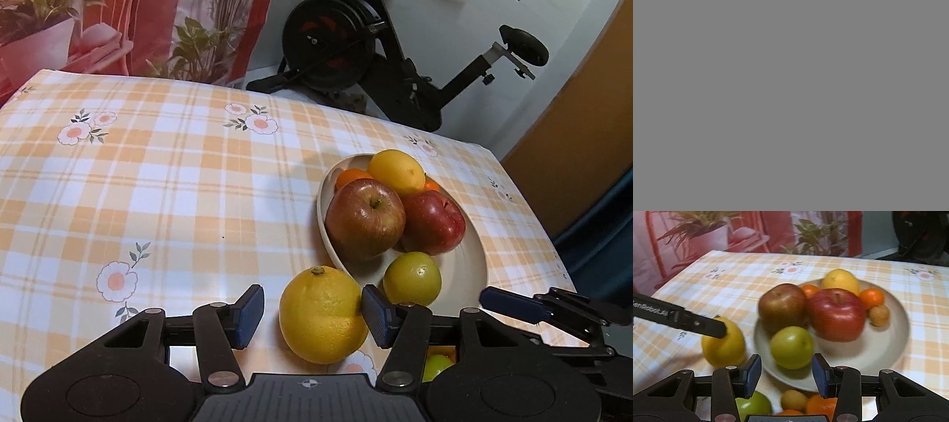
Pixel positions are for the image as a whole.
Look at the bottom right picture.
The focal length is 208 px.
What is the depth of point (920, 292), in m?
0.29
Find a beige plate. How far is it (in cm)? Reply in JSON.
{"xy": [893, 337], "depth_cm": 22.7}
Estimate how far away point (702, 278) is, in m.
0.49
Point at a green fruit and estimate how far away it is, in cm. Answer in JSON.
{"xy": [752, 404], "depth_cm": 16.0}
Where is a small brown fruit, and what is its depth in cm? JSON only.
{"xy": [879, 314], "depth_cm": 24.3}
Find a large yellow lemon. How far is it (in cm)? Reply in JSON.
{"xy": [724, 344], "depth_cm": 22.6}
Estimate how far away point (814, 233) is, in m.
0.85
